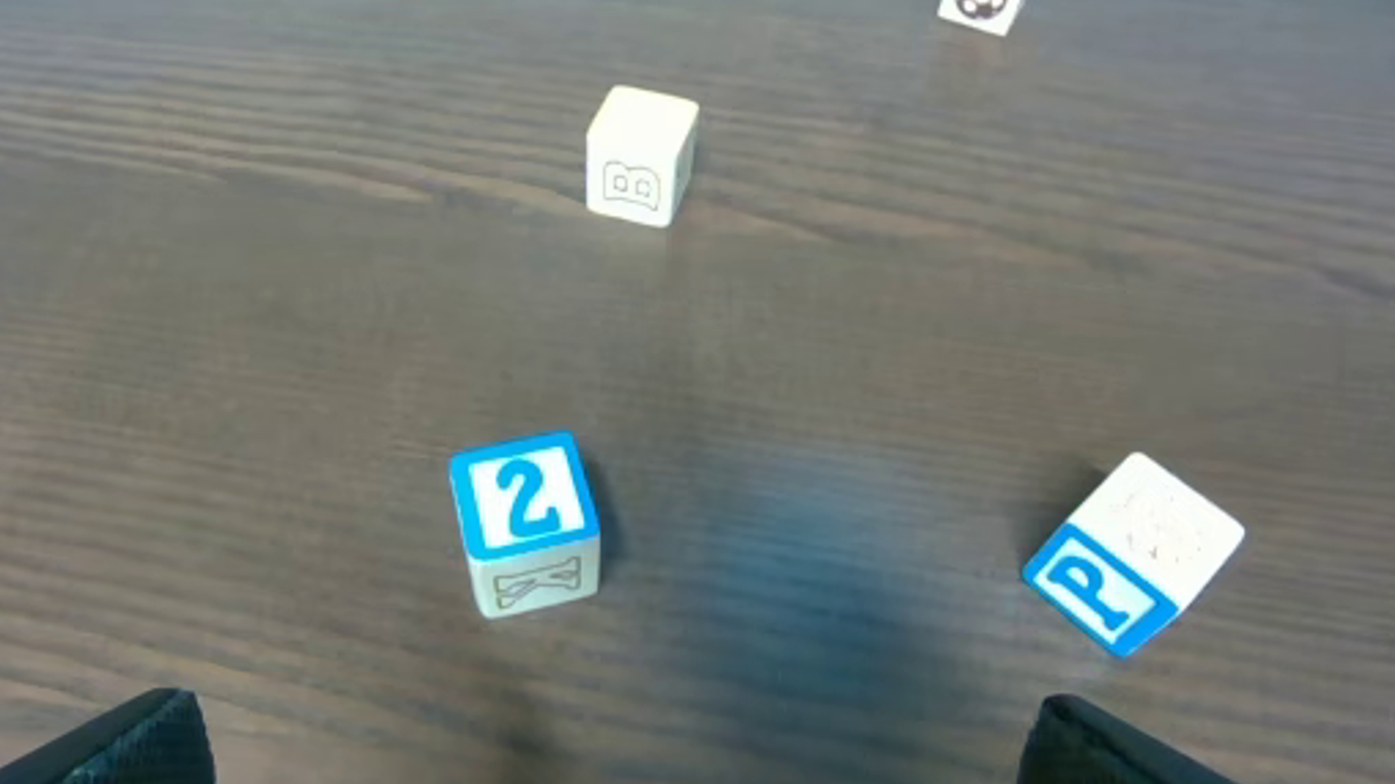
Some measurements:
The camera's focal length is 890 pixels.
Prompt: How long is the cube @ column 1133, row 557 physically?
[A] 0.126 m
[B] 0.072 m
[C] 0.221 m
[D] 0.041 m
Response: D

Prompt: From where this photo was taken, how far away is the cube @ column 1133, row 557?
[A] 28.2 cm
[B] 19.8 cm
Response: B

